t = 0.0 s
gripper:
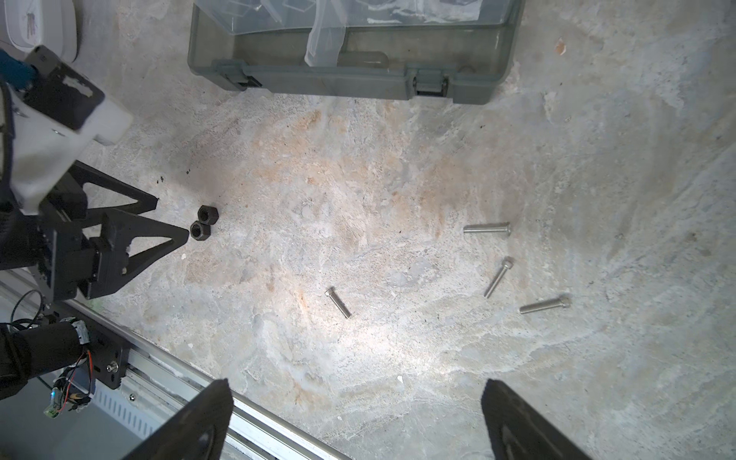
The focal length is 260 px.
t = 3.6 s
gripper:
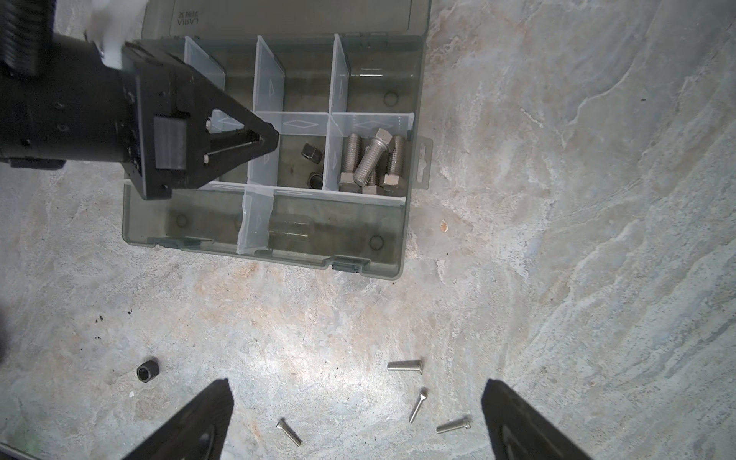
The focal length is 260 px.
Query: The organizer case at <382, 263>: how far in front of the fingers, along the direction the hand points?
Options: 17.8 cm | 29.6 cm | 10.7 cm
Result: 17.8 cm
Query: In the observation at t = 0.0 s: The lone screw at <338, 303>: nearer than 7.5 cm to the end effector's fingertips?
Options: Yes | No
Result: No
